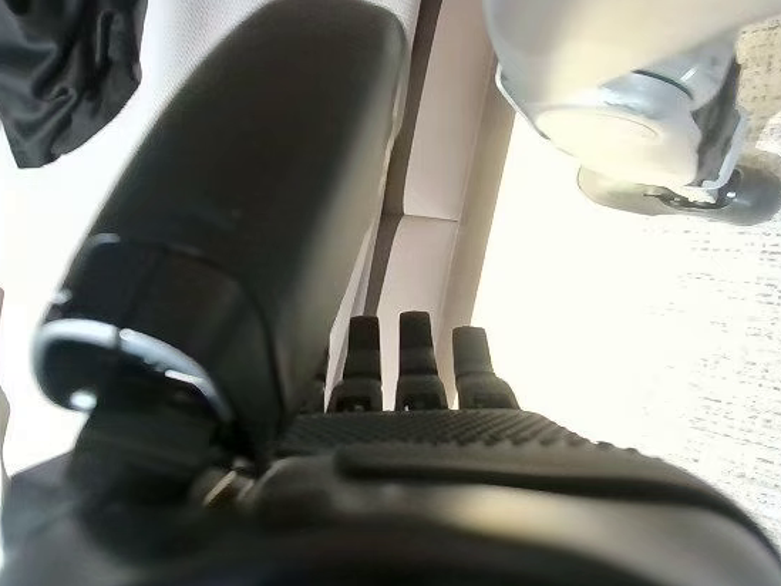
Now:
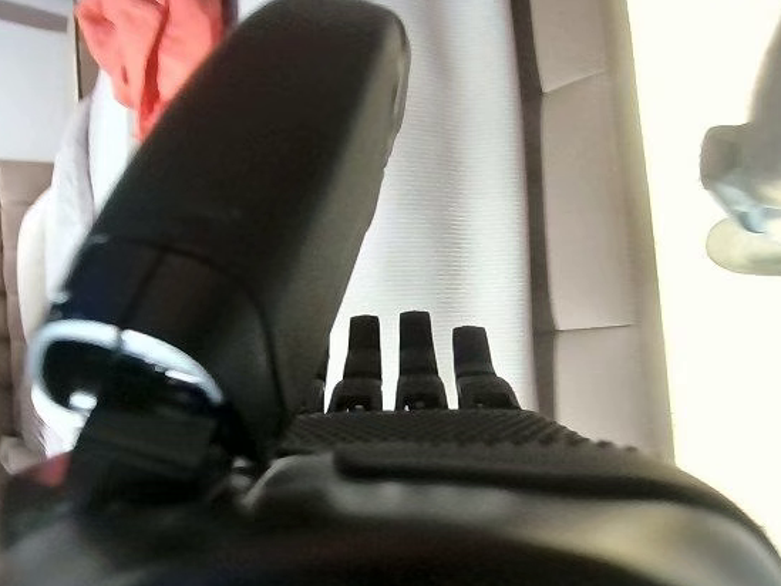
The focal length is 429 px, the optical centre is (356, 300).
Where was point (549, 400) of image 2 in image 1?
[383, 276]
